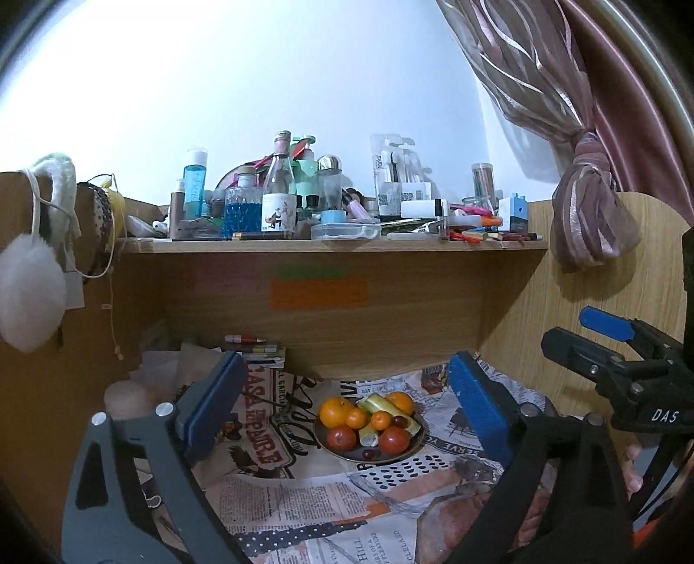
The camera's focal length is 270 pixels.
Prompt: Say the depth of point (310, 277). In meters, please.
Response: around 0.560 m

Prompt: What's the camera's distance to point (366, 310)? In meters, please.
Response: around 0.590 m

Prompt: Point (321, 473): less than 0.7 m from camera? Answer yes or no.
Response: yes

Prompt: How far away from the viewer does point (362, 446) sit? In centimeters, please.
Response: around 38.3 cm

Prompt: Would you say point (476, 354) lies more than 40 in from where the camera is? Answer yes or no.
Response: no

